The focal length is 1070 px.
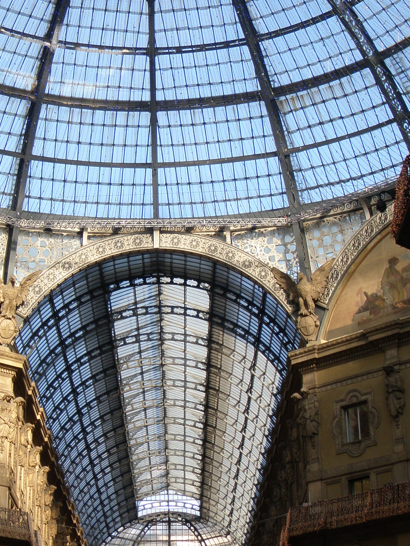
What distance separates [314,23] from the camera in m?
49.8

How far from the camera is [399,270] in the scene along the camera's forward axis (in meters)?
46.9

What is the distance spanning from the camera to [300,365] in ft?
157

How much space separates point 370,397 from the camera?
149 feet

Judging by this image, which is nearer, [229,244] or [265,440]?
[229,244]

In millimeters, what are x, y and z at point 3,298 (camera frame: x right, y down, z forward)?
(-9182, 1175, 48615)

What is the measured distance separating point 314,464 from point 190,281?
1505 cm

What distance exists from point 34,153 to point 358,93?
16.0 meters

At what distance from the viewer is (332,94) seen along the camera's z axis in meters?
50.6

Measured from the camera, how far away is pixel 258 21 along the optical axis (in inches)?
2008

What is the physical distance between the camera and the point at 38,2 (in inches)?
1971

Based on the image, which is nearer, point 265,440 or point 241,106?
point 241,106

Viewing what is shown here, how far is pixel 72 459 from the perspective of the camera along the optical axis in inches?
3160

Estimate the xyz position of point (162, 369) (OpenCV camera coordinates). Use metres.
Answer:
(-2.99, 6.78, 76.05)

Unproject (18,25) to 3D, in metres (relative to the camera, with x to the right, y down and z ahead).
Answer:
(-8.87, -11.81, 50.14)

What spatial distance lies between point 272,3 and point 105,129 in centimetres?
1044

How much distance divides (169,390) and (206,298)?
19.9m

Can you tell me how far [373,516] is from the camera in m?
41.9

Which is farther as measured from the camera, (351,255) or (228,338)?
(228,338)

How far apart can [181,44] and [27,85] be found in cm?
783

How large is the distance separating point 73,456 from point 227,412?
12097 millimetres
